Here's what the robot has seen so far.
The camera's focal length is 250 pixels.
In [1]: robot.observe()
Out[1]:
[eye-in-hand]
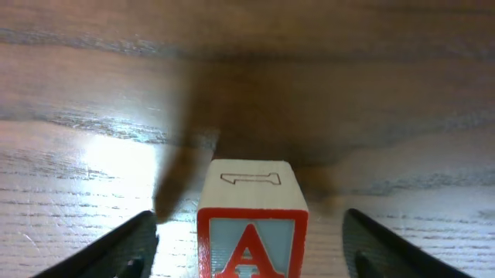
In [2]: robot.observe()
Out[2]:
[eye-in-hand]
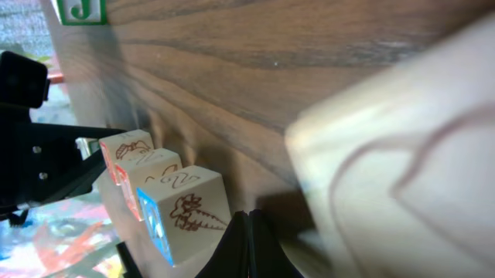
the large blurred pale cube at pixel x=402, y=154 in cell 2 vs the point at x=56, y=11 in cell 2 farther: The point at x=56, y=11 in cell 2.
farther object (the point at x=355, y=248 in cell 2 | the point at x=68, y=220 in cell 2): The point at x=68, y=220 in cell 2.
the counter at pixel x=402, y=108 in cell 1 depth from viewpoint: 3 inches.
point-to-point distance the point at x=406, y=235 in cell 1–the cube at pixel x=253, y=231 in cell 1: 3 inches.
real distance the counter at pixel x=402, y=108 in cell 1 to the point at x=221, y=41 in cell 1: 3 inches.
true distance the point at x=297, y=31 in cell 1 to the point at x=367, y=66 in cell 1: 1 inch.
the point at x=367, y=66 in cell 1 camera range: 3 inches.
